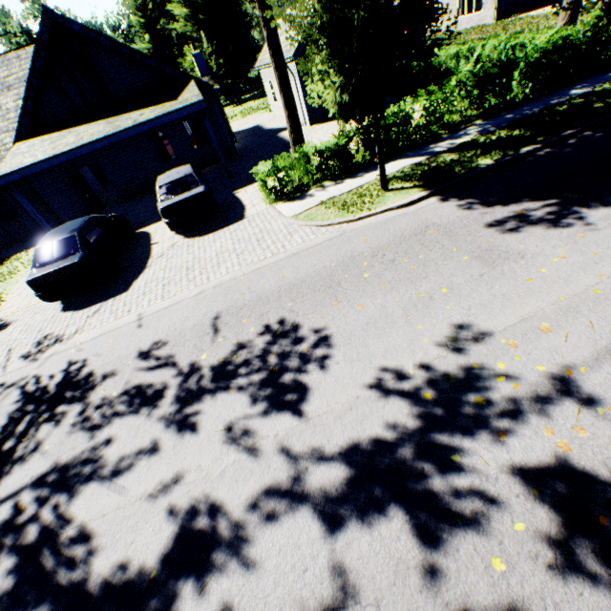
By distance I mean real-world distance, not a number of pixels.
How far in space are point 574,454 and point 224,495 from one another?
3859mm

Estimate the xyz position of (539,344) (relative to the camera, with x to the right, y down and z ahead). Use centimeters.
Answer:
(313, 52, 407)

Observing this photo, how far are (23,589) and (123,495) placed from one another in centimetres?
128

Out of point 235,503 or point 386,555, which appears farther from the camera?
point 235,503

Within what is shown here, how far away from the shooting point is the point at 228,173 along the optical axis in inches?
580

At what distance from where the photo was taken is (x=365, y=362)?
15.2ft

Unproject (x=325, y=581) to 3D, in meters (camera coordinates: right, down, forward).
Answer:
(0.19, 2.63, 2.90)

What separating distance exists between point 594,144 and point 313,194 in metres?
7.35

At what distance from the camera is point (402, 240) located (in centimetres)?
678

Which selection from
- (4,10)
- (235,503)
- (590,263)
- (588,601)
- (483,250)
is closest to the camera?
(588,601)

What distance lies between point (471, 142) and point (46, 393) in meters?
12.9

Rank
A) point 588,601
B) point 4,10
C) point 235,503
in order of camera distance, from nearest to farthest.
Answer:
point 588,601, point 235,503, point 4,10

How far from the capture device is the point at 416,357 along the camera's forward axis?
4441 millimetres

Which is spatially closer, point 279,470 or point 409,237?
point 279,470

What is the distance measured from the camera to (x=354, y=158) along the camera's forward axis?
36.6ft

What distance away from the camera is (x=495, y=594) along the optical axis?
255cm

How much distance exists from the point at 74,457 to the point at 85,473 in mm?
455

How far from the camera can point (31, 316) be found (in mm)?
9195

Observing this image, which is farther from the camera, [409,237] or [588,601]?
[409,237]

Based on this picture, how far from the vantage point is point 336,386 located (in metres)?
4.46

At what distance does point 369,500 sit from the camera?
10.8 ft

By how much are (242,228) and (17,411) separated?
22.7 ft

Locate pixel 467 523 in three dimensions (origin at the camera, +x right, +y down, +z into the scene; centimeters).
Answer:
(155, 209, 293)
